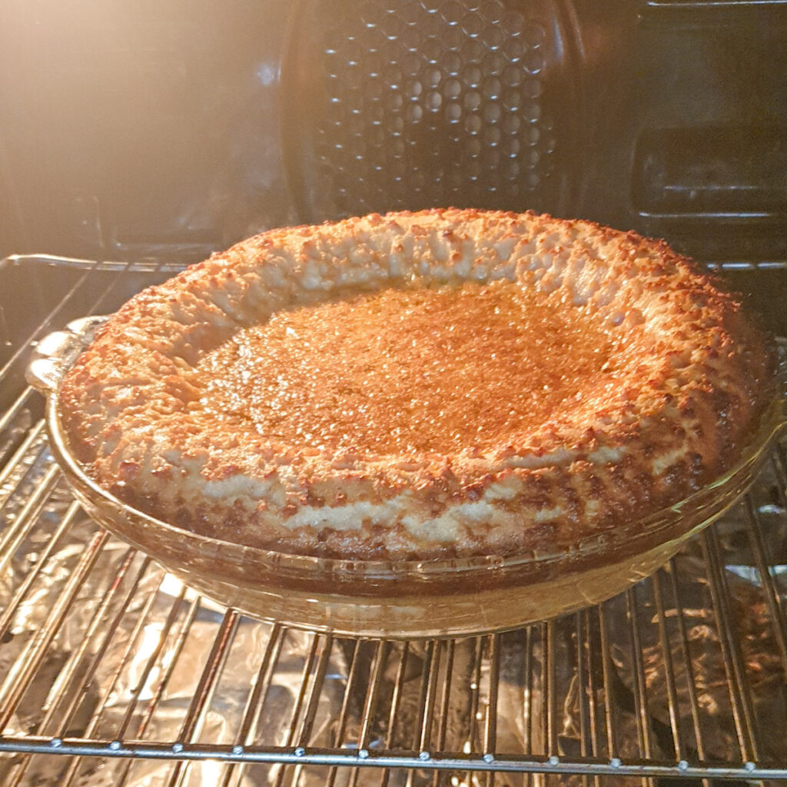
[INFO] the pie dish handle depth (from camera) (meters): 0.478
